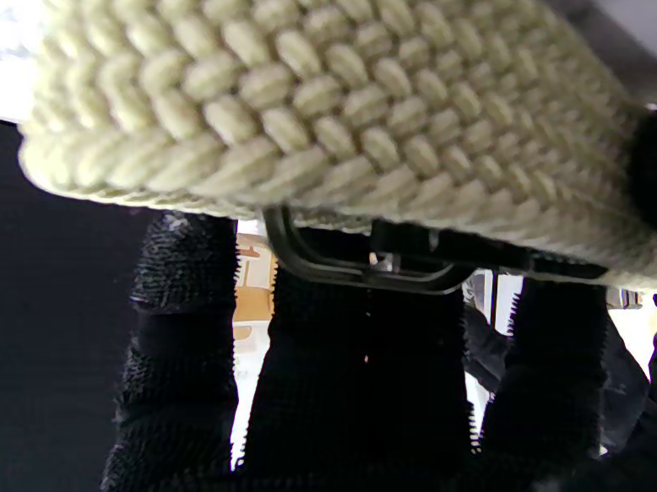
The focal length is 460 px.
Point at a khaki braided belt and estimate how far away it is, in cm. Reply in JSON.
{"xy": [295, 60], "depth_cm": 5.1}
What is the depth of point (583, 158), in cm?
6.8
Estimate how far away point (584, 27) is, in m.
0.075
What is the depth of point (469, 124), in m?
0.058
